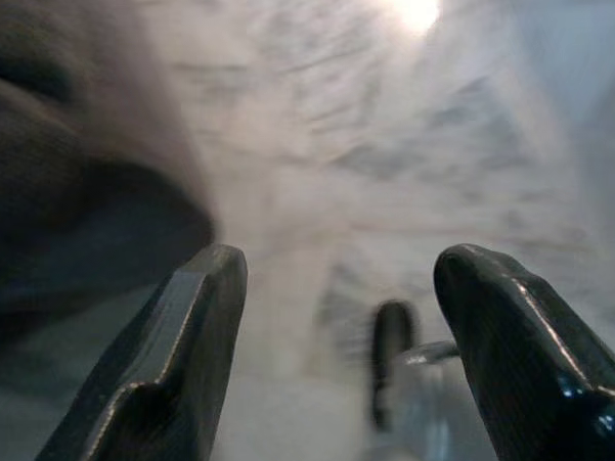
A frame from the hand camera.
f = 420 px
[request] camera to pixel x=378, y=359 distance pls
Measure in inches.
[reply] 24.3 in
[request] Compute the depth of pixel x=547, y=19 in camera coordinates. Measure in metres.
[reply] 0.809 m
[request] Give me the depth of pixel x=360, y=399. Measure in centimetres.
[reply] 61.0 cm
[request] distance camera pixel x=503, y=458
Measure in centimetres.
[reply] 7.0 cm
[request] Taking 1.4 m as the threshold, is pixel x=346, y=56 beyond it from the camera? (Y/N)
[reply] N
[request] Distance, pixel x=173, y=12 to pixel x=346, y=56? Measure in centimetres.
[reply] 37.1 cm
